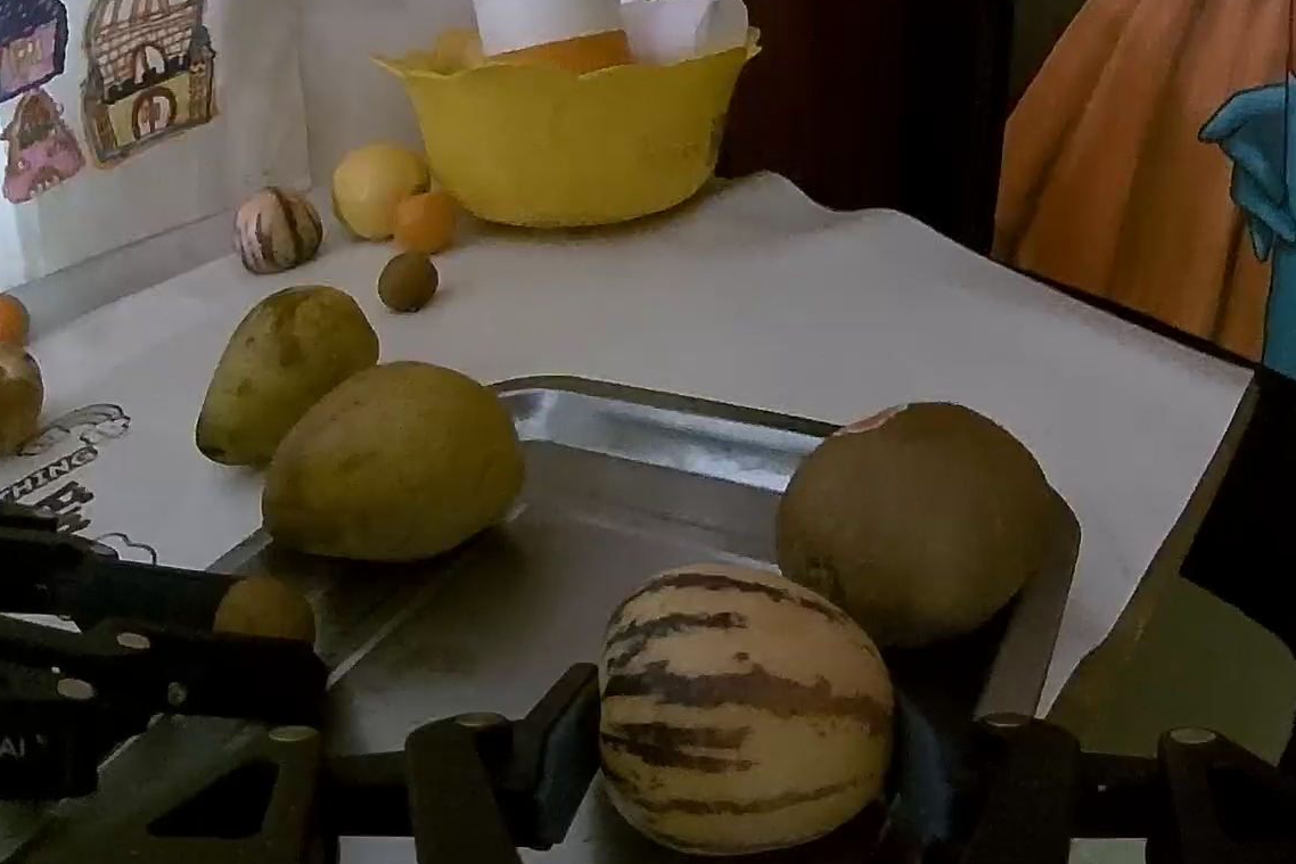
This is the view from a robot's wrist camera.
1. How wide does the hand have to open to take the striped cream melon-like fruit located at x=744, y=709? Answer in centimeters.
That'd be about 4 cm.
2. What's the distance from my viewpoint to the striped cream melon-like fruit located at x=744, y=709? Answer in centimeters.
It's about 11 cm away.
